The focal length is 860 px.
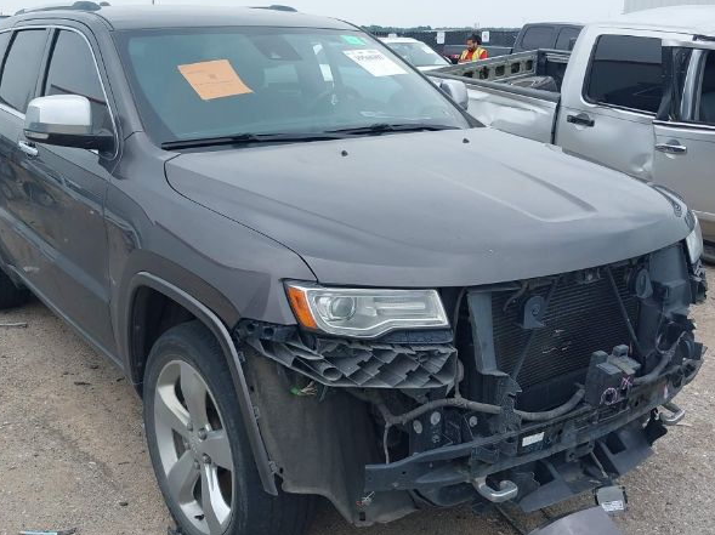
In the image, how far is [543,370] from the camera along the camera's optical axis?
2.78 m

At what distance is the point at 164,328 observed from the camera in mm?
3205

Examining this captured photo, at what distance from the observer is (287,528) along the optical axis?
276 cm

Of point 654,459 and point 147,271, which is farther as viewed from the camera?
point 654,459

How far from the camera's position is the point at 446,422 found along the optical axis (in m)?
2.51

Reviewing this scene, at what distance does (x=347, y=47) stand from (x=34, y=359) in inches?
98.1

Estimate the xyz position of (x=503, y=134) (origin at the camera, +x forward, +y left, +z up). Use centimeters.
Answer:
(395, -66, 61)

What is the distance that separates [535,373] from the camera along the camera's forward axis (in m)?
2.76

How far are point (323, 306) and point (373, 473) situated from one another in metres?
0.49

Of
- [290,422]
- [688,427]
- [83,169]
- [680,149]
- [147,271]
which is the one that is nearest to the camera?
[290,422]

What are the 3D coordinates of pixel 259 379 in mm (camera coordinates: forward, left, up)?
(2493, 287, -325)

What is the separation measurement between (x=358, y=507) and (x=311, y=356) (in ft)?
1.65

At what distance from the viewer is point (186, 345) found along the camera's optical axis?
2.80 metres

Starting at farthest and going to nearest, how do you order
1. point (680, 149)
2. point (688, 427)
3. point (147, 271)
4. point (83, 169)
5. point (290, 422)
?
point (680, 149) > point (688, 427) > point (83, 169) > point (147, 271) > point (290, 422)

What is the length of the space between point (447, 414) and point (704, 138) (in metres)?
4.46

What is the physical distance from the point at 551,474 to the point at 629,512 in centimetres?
83

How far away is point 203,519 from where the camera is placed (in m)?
3.02

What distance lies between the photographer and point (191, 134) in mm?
3307

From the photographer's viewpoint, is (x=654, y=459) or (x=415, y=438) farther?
(x=654, y=459)

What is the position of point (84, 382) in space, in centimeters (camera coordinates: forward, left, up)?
(452, 146, -62)

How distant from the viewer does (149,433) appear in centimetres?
322

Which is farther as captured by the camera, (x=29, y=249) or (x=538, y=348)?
(x=29, y=249)

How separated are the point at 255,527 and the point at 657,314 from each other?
1.50m
